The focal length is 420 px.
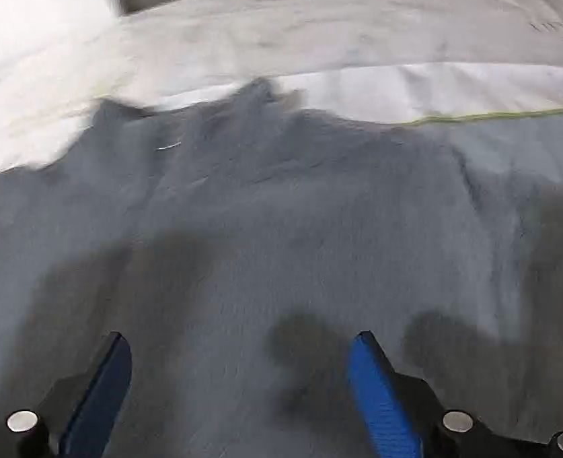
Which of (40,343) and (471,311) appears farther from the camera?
(40,343)

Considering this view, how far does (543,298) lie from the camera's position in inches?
5.79

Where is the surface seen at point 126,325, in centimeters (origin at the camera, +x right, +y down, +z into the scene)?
(-7.1, 4.4, 17.7)

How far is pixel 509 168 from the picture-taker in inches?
7.95

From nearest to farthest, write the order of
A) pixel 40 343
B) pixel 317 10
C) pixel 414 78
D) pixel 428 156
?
pixel 40 343
pixel 428 156
pixel 414 78
pixel 317 10

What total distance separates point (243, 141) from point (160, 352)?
13.0cm

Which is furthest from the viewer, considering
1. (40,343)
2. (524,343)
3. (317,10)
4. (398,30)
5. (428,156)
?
(317,10)

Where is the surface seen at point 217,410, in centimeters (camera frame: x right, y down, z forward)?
(-2.3, 6.8, 14.3)

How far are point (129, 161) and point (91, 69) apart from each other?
263 mm

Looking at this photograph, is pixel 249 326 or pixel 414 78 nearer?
pixel 249 326

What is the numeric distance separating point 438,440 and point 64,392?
0.078 meters

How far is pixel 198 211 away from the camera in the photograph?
213 millimetres

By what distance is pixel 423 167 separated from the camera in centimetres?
20.8

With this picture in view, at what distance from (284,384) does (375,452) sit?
4.2 cm

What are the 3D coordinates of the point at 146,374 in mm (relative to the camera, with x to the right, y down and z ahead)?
(-56, 61, 159)

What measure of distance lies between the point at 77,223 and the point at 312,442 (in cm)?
18.4

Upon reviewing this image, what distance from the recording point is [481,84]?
256 mm

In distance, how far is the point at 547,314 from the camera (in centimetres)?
14.2

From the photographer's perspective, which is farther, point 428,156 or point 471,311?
point 428,156

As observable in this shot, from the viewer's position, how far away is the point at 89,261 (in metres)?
0.208

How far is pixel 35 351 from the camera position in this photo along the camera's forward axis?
17.6 cm

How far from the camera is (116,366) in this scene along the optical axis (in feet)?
0.303

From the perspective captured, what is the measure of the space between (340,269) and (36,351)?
153 mm
